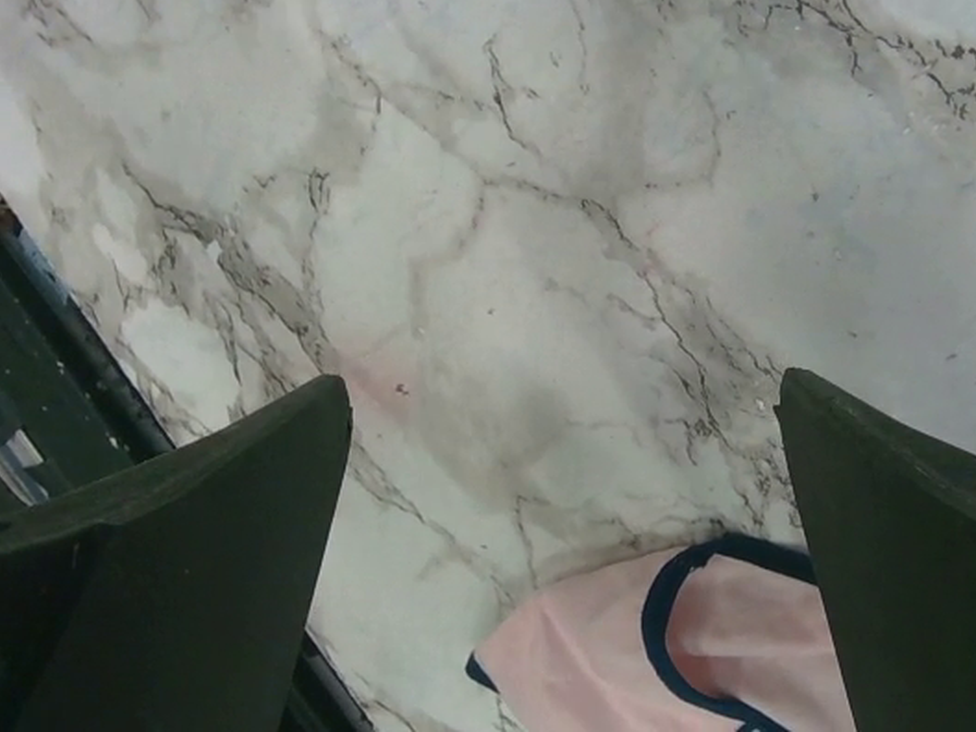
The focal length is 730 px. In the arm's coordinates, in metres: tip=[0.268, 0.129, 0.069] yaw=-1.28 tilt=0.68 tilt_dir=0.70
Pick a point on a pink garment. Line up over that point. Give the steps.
Pink garment: pixel (705, 638)
Where the gripper would land: (636, 311)
Error right in the picture ~ 0.025 m
Error up in the picture ~ -0.092 m
Picture right, in the arm's axes = (cos(yaw), sin(yaw)) = (cos(-1.28), sin(-1.28)) = (0.287, -0.958)
Picture up, in the arm's axes = (-sin(yaw), cos(yaw)) = (0.958, 0.287)
Move = error right * picture right + error up * picture up = 0.025 * (0.287, -0.958) + (-0.092) * (0.958, 0.287) = (-0.081, -0.050) m
Target = tip + move = (0.268, 0.129) + (-0.081, -0.050) = (0.187, 0.079) m
Distance to move = sqrt((-0.081)**2 + (-0.050)**2) = 0.095 m
Already lined up (within 0.02 m)? 0.095 >= 0.02, so no
